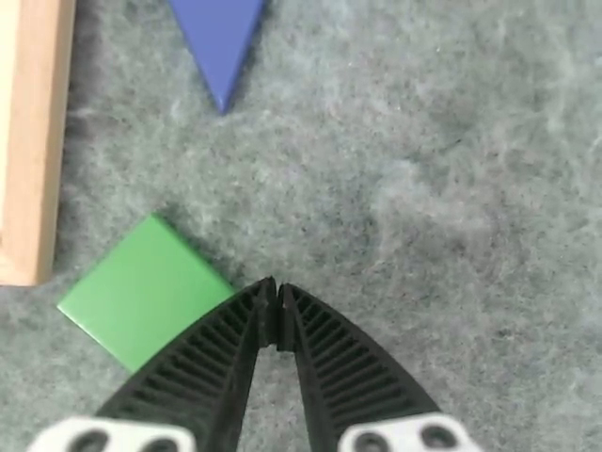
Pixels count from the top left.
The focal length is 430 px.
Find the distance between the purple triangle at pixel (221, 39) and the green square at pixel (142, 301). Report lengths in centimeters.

7.4

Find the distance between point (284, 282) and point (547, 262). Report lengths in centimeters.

8.6

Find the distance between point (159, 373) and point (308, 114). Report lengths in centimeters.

8.1

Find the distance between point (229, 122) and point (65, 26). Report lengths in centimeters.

4.8

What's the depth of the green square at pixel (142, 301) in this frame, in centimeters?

11.4

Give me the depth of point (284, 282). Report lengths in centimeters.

12.9

